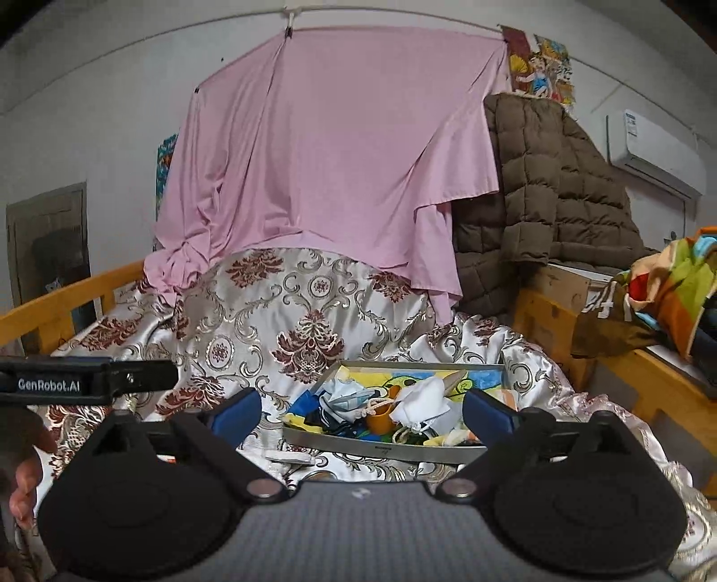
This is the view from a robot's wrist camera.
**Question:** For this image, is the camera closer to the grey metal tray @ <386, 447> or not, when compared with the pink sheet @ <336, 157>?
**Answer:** yes

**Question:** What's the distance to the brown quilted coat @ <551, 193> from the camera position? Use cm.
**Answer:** Depth: 64.3 cm.

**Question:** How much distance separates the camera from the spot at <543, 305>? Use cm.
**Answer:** That's 66.2 cm.

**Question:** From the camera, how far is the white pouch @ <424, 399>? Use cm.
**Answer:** Close to 46.4 cm.

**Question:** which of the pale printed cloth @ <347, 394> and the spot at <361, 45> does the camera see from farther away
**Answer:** My answer is the spot at <361, 45>.

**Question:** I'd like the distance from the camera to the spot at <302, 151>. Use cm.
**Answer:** 106.8 cm from the camera.

